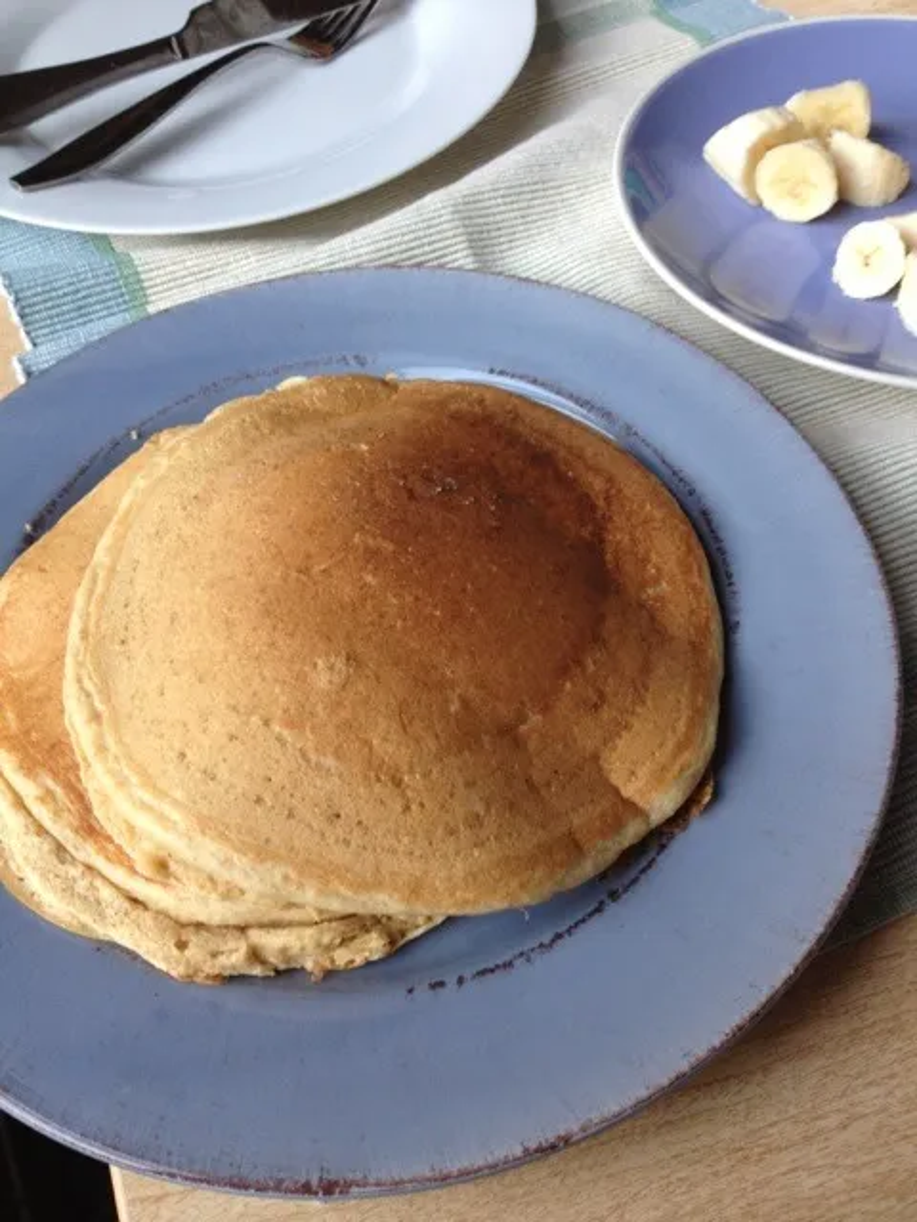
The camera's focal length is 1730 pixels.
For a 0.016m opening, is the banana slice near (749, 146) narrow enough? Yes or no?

No.

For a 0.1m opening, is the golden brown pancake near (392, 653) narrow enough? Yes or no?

No.

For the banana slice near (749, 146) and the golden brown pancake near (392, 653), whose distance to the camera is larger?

The banana slice.

